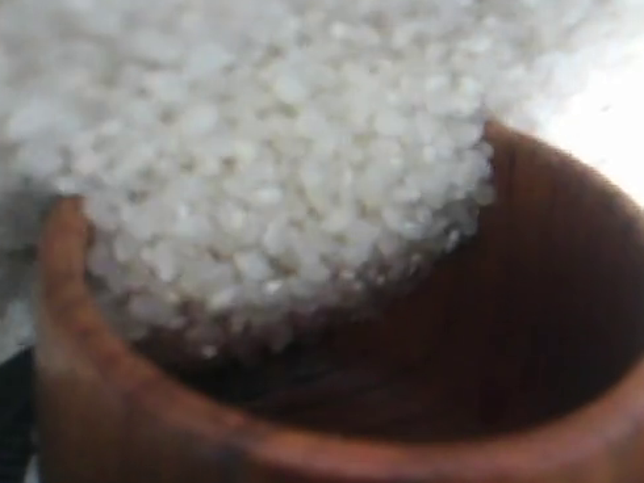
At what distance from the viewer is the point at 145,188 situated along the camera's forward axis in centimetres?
8.5

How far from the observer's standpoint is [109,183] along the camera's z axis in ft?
0.273

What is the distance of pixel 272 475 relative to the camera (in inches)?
2.23

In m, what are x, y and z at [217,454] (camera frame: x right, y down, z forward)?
(-0.009, 0.018, 0.058)

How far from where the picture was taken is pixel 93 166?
0.082 meters

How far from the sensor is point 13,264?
9.0cm

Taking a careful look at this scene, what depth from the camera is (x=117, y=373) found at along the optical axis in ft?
0.203

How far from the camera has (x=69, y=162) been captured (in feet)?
0.265

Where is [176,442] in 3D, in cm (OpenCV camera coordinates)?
(-1.3, 1.8, 5.9)

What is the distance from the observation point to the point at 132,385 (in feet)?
0.200

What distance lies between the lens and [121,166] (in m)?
0.083
